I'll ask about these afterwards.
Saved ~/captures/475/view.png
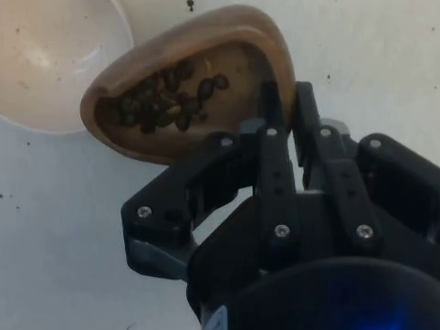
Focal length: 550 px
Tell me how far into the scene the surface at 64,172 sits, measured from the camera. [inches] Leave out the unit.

18.3

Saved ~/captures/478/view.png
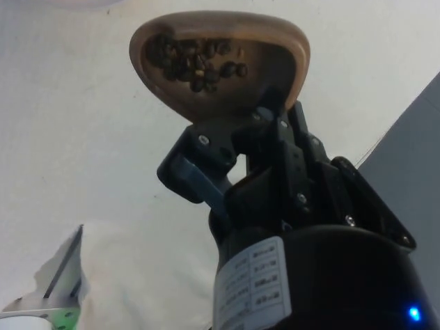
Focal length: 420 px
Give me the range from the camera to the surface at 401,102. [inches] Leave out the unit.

26.7

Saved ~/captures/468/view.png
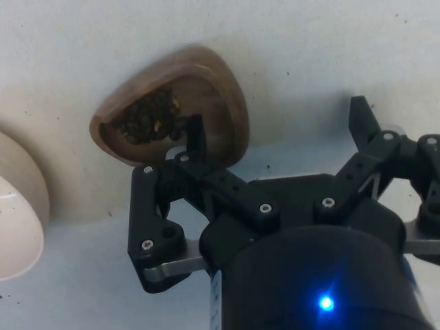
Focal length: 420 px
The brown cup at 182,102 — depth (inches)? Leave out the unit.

9.9

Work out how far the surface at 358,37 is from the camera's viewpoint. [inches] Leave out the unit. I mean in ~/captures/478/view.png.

21.3

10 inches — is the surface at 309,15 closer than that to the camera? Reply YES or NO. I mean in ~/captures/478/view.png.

NO

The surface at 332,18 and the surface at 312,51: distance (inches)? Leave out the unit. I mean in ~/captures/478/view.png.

1.7

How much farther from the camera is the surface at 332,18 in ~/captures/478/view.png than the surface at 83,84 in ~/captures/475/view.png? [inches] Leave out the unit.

3.7

